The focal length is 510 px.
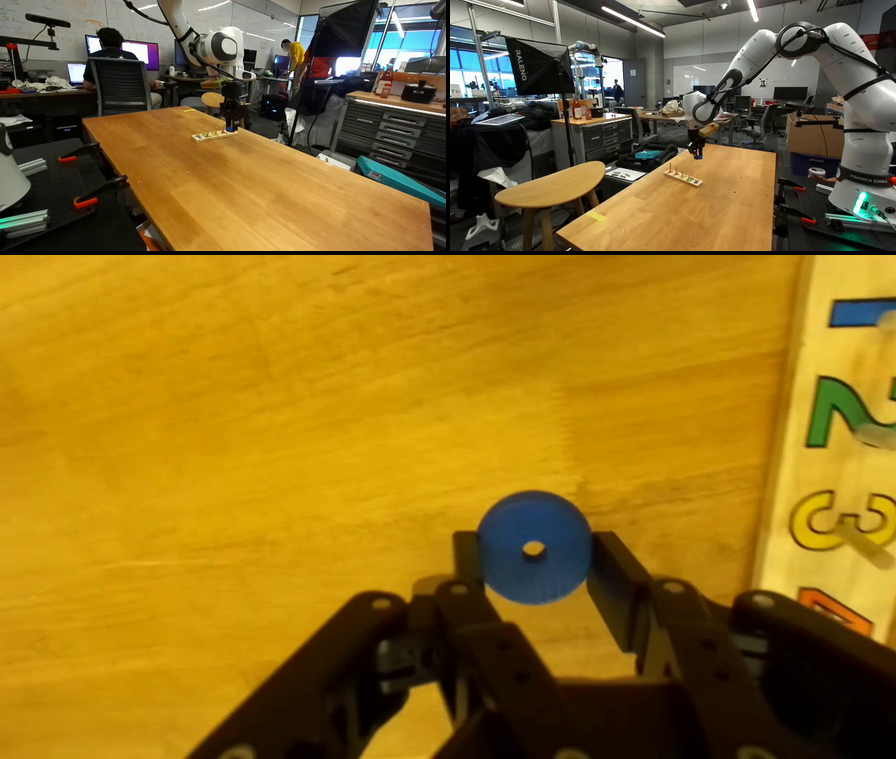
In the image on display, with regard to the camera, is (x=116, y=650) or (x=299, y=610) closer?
(x=299, y=610)

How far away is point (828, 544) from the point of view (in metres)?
0.222

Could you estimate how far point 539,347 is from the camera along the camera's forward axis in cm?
22.7

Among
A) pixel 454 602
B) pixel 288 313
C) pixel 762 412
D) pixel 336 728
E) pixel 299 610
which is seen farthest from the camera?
pixel 299 610

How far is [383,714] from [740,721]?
0.072 meters

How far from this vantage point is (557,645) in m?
0.274

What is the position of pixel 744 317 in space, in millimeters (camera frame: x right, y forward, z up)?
(120, 208, 78)

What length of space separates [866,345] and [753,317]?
4.2 centimetres

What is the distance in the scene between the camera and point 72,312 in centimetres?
26.5

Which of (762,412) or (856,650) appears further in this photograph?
(762,412)

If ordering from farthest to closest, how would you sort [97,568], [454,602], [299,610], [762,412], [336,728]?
[97,568], [299,610], [762,412], [454,602], [336,728]

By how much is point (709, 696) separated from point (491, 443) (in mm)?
174

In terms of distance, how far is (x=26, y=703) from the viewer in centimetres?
37.4

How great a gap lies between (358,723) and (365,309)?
19.1 cm

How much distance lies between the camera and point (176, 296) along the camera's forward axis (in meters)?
0.252

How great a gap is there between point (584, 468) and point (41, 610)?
0.358m

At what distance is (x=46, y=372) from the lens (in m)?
0.280

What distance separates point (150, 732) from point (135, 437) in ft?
0.700

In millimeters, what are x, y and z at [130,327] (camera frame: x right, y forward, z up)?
(-162, 262, 93)

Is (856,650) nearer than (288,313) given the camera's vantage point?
Yes

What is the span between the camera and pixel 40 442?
29.6cm

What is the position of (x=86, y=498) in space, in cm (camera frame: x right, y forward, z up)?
(-21.3, 30.3, 0.6)

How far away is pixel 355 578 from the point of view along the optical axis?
0.283 m
